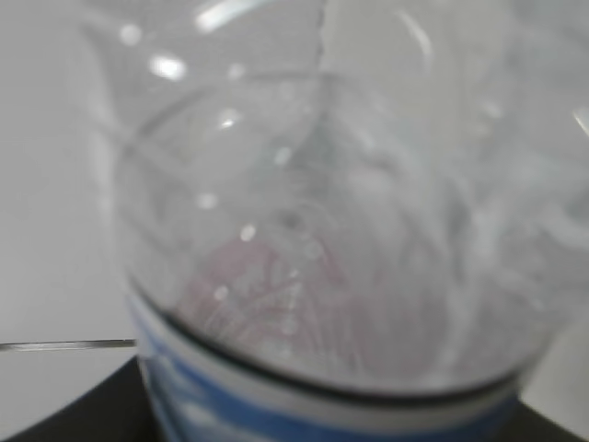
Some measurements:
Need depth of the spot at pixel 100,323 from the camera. 15.6 inches
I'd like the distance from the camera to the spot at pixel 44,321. 15.4 inches
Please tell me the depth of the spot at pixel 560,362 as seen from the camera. 9.7 inches
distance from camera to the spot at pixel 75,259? 15.8 inches
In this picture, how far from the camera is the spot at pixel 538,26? 10.5 inches
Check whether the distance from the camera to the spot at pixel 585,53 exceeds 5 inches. yep
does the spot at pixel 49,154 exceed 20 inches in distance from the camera nope
